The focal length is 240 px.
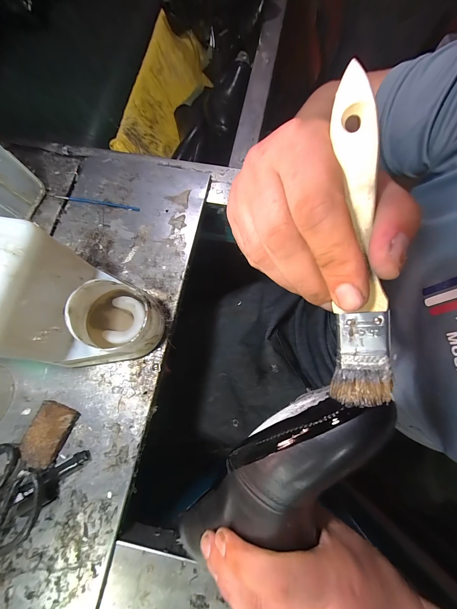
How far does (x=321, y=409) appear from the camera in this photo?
12.7 cm

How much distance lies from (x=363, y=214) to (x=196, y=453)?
514 millimetres

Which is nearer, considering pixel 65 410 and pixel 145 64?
pixel 65 410

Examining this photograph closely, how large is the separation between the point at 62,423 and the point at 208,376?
0.288m

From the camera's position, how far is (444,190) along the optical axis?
22.5 centimetres

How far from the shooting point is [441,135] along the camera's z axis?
0.218 m

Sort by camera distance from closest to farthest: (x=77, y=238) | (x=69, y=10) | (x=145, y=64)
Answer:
(x=77, y=238) → (x=145, y=64) → (x=69, y=10)

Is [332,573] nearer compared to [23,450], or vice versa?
[332,573]

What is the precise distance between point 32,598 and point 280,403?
15.06 inches

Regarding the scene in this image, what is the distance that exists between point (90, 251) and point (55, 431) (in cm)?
26.7

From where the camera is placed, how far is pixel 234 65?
531 millimetres

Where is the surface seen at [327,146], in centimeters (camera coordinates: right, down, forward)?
(4.3, -6.8, 10.4)

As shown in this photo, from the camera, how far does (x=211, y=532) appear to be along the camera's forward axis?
0.186 meters

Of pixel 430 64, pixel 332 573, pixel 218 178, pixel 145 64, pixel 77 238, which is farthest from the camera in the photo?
pixel 145 64

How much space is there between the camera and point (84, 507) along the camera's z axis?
0.975 feet

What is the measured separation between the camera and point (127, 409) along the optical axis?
32.8 cm

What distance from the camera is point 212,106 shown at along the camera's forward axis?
54.1 centimetres

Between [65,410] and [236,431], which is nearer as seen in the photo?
[65,410]

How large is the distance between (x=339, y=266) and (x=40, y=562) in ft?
1.488

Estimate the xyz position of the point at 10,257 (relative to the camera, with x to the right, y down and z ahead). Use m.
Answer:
(-0.199, -0.043, 0.219)

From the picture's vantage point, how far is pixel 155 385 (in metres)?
0.338

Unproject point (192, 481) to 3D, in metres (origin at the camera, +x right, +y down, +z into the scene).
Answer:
(-0.067, 0.329, 0.445)

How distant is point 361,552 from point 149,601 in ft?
0.882
